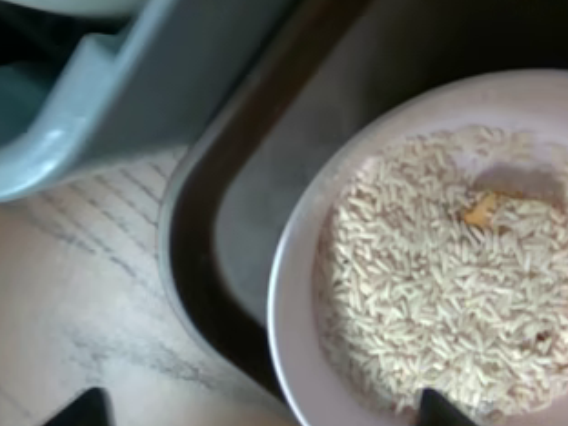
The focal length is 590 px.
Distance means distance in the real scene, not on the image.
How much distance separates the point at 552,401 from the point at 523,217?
5.8 cm

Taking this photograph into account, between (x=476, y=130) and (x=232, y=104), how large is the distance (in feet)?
0.231

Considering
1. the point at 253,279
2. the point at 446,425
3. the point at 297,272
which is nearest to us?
the point at 446,425

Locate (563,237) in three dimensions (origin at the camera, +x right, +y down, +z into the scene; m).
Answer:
(0.081, 0.007, 0.176)

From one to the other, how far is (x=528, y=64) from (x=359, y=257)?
75mm

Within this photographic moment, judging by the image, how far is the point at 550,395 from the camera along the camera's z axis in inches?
7.18

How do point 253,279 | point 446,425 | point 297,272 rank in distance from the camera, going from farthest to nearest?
point 253,279, point 297,272, point 446,425

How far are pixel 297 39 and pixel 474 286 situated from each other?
0.292 ft

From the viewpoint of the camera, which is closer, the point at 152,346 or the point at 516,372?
the point at 516,372

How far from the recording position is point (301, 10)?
16.7 cm

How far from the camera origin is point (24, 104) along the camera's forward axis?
126mm

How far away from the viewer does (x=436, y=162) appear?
17.7cm

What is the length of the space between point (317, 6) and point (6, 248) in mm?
138

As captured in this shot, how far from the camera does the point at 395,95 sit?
0.181 meters

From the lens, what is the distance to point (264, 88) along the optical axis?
0.576ft

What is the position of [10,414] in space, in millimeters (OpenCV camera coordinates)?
(-108, 79, 226)

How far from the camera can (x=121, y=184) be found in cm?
20.0

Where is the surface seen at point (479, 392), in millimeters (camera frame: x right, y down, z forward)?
(59, 54, 180)

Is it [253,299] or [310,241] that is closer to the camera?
[310,241]

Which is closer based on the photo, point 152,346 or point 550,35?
point 550,35

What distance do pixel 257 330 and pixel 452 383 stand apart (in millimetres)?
65

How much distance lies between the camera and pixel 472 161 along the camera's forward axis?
0.575 feet

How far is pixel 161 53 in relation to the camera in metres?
0.099
